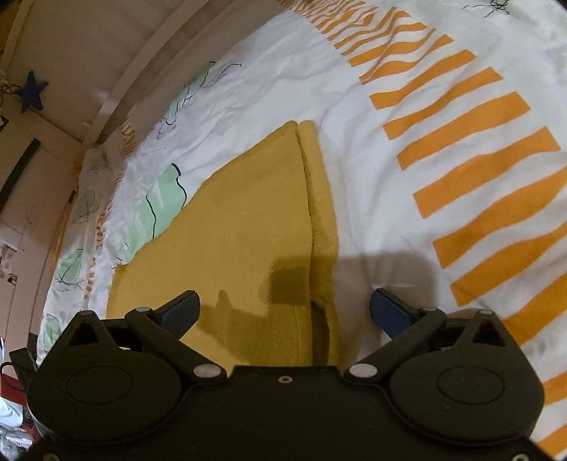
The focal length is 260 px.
How far does pixel (x=217, y=170) lie from the point of view of this shot?
Answer: The camera is separated from pixel (x=217, y=170) by 0.281 meters.
Compare pixel (x=318, y=112) with pixel (x=319, y=254): which one is closer to the camera?
Answer: From the camera's viewpoint, the closer of pixel (x=318, y=112) and pixel (x=319, y=254) is pixel (x=319, y=254).
Distance of pixel (x=241, y=107) from the lens?
Answer: Pixel (x=241, y=107) appears at a camera distance of 0.335 meters.
Give the depth of pixel (x=442, y=265) relative to the camera.
Answer: From the viewpoint of this photo, pixel (x=442, y=265) is 0.114 meters away.
